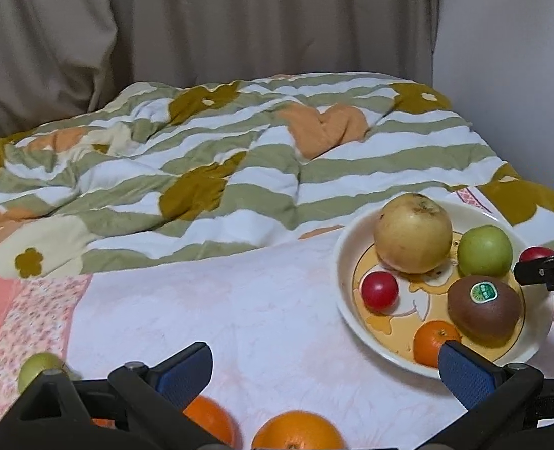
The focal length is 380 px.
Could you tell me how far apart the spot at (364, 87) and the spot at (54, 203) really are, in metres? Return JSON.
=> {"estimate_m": 0.926}
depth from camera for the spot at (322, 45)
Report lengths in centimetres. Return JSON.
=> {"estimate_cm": 130.1}
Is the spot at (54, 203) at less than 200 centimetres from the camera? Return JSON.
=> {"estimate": true}
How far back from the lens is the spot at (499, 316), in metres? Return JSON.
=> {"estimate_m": 0.242}
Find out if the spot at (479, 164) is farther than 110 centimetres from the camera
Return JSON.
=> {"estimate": false}
